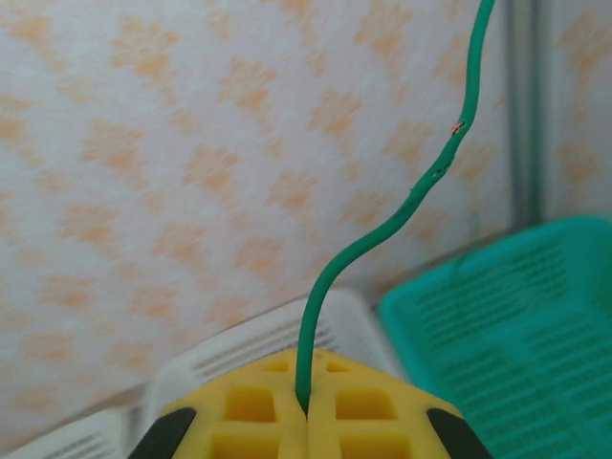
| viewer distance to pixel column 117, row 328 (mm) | 467 |
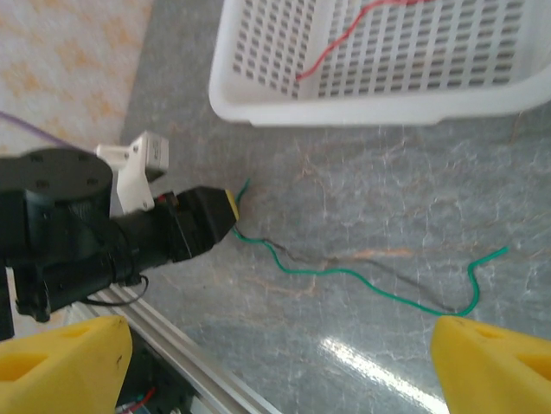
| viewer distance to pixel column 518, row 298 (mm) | 227 |
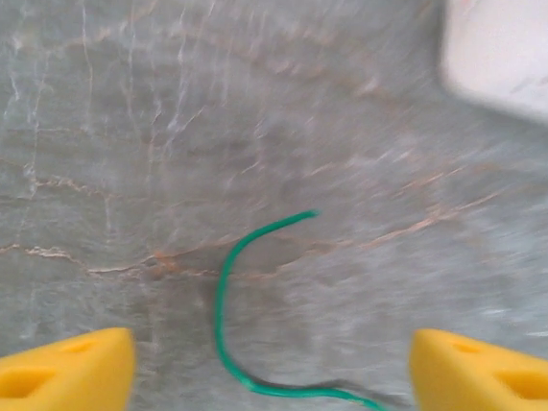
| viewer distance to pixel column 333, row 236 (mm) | 165 |
